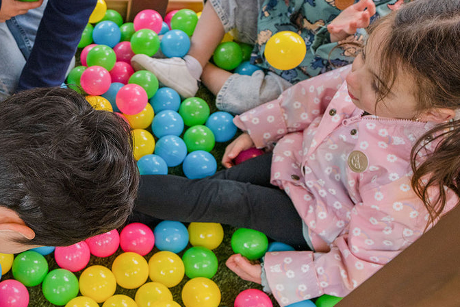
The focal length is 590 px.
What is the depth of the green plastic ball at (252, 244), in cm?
138.7
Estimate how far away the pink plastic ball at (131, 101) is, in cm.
147.7
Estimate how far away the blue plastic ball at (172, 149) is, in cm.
148.5
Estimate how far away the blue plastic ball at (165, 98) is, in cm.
159.1
